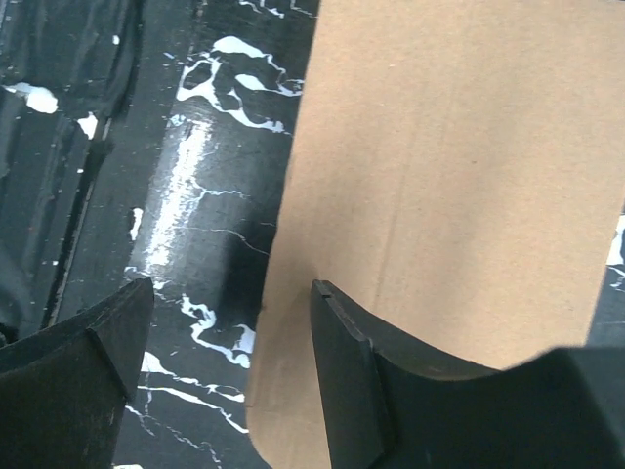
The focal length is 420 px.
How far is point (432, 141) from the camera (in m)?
0.203
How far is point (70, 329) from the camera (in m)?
0.096
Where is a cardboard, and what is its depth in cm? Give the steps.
Pixel: (479, 100)
Edge pixels: (283, 202), (604, 267)
Apparent size = sqrt((604 - 283)^2 + (267 - 202)^2) = 328 px
Real size ≈ 16.9 cm
Depth = focal length * real size / apparent size = 420 * 16.9 / 328 = 21.6 cm
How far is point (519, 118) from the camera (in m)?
0.203
